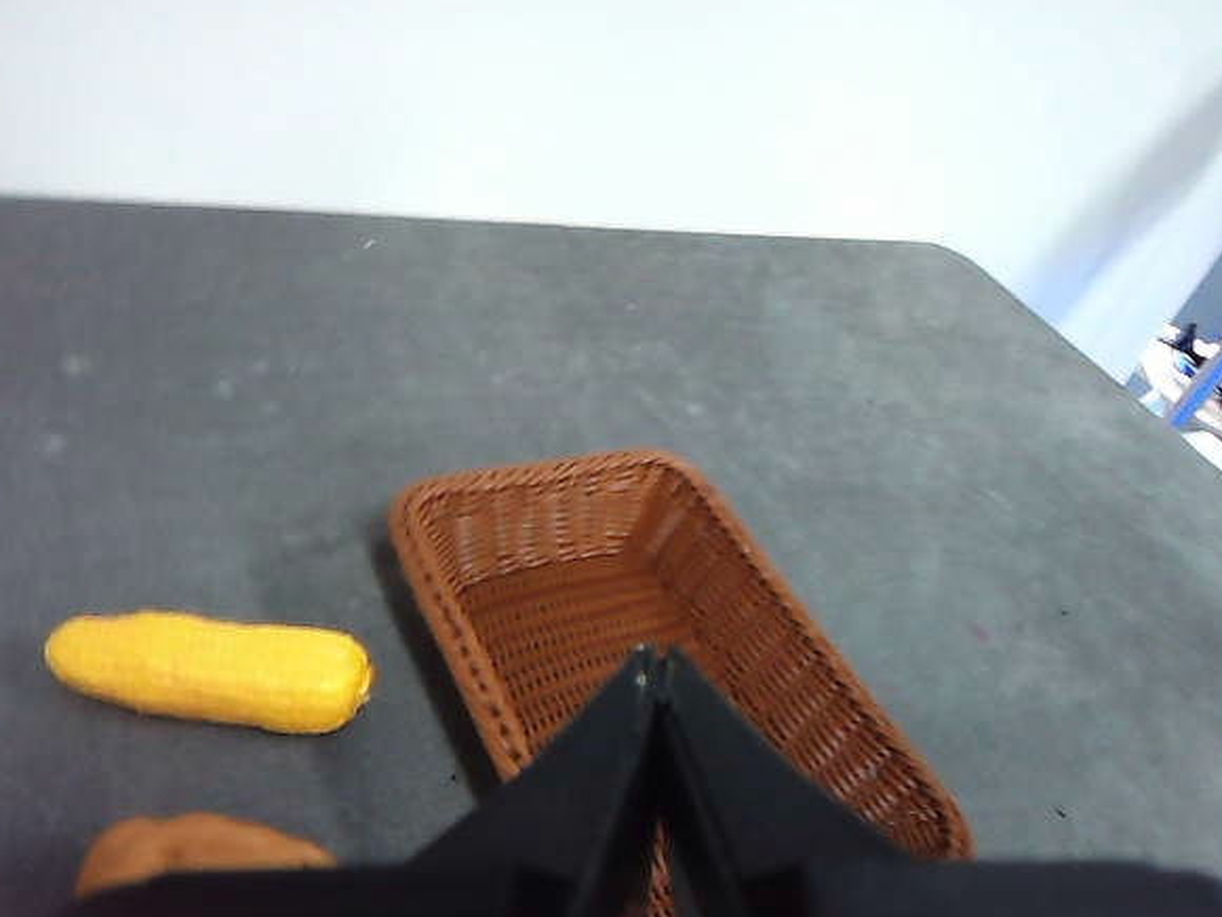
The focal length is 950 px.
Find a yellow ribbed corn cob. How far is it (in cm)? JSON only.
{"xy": [291, 679], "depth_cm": 42.3}
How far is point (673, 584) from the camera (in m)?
0.58
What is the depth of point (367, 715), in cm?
46.5
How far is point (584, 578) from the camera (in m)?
0.57
